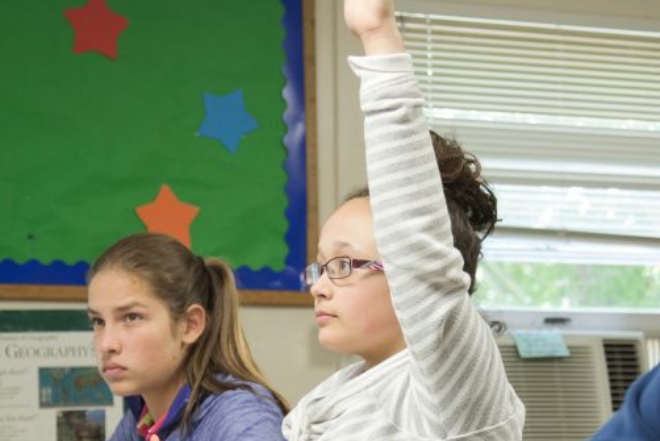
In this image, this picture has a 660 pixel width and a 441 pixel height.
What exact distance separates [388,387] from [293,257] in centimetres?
211

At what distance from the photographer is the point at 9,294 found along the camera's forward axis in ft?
12.4

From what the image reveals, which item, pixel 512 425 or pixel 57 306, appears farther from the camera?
pixel 57 306

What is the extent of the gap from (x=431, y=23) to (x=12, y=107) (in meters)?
1.21

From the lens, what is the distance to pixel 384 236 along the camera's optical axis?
1.65m

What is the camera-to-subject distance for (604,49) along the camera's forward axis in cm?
453

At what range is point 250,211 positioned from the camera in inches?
158

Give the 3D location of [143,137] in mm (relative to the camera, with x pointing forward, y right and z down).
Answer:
(3936, -475, -211)

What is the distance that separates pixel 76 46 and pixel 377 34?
2.36 m

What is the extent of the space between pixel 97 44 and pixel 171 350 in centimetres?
141

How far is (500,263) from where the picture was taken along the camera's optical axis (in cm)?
434

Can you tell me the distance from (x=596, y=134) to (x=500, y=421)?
9.13 feet

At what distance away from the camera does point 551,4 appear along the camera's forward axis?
4444 mm

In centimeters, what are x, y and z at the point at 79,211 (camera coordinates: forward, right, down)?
(385, -63, -2)

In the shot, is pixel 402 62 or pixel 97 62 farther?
pixel 97 62

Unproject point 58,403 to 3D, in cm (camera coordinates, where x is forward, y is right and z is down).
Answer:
(380, -67, 45)

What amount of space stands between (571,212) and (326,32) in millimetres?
897

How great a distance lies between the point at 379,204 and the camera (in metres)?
1.64

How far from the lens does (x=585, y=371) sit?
13.9ft

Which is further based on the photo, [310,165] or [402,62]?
[310,165]

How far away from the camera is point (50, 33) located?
3896mm
